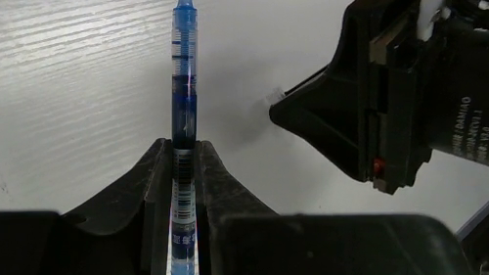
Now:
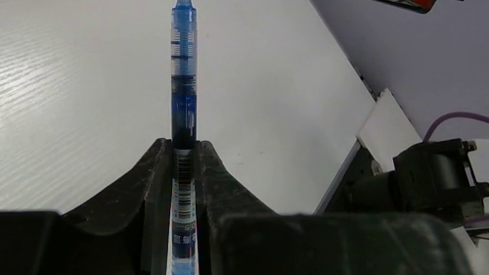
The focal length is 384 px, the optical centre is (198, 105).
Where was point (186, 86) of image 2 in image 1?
moved
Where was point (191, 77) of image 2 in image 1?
moved
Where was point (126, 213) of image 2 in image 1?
on the gripper
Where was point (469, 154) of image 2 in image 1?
out of view
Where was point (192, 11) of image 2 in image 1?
moved
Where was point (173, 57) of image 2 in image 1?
moved
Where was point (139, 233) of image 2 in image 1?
on the gripper
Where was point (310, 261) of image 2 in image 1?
on the gripper
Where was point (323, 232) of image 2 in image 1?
on the gripper
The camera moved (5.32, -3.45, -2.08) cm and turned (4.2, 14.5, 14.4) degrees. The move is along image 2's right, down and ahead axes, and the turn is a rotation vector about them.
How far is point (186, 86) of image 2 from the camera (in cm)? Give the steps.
Same point in image 1: it moved, so can't triangulate
Estimated depth ≈ 14.0 cm
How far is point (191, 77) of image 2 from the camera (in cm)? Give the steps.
Same point in image 1: it moved, so can't triangulate
Estimated depth ≈ 14.1 cm
